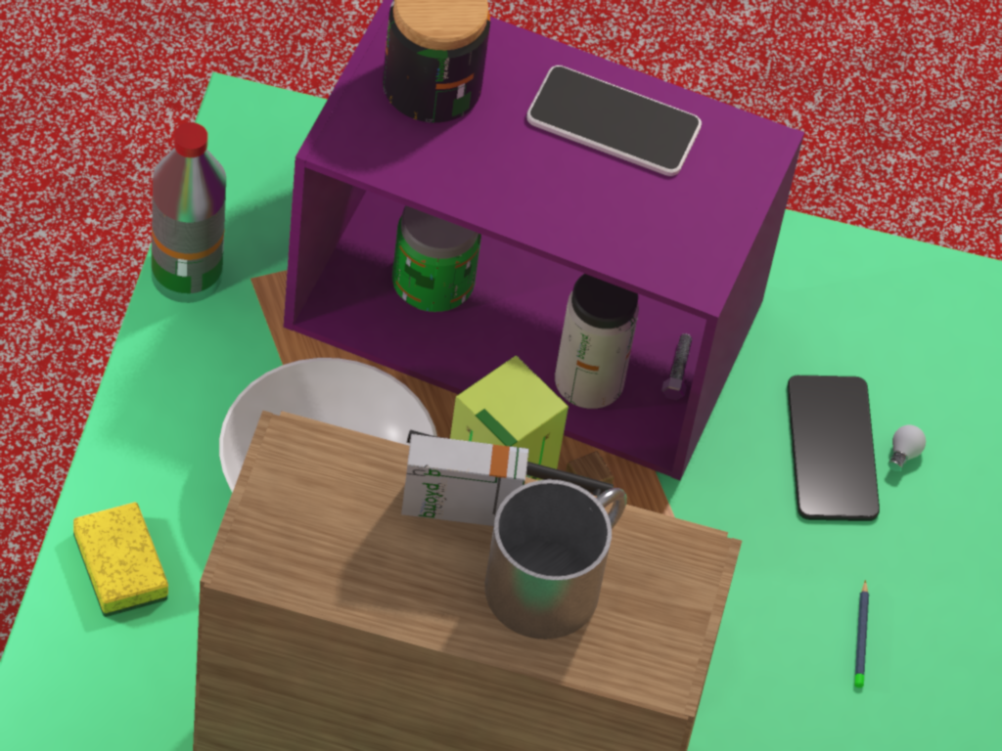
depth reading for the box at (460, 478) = 2.9 m
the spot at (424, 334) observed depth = 3.6 m
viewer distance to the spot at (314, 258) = 3.5 m
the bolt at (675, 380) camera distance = 3.5 m
